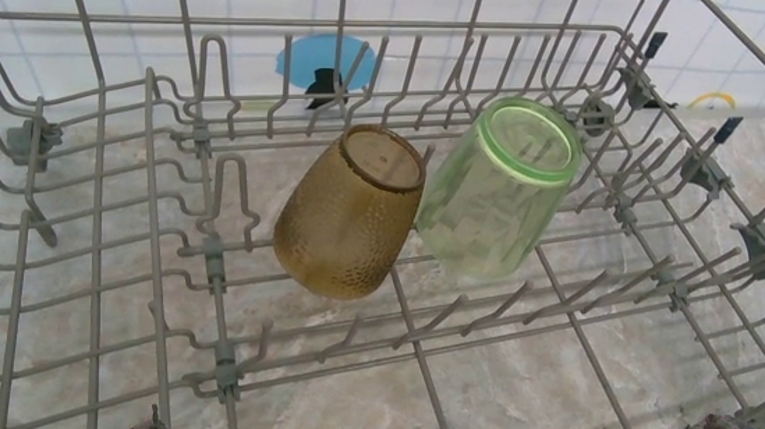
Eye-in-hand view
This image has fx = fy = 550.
The green cup @ <498, 185> sits 12 inches from the camera.
The width of the green cup @ <498, 185> is 3 inches.
Measured end to end, the green cup @ <498, 185> is approximately 5 inches.
The longest side of the amber cup @ <350, 212> is approximately 4 inches.
